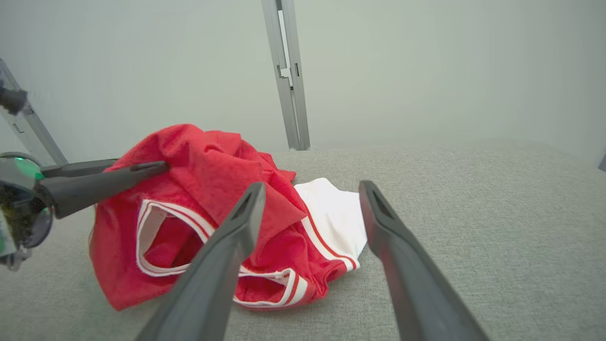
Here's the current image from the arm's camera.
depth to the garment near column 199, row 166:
7 in
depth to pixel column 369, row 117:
28 in
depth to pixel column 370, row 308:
7 in
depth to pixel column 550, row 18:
21 in
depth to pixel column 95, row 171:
8 in
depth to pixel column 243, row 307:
8 in
